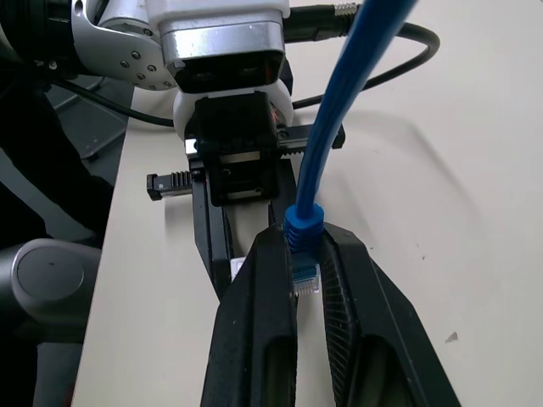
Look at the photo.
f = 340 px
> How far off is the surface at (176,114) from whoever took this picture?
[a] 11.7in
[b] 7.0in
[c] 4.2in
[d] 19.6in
b
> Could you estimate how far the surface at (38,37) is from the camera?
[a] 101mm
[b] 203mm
b
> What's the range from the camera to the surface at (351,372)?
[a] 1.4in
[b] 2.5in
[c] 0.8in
b
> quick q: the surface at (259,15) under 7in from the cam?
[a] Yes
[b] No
a
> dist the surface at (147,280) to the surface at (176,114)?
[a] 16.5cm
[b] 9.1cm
b
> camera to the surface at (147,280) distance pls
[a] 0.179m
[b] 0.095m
a
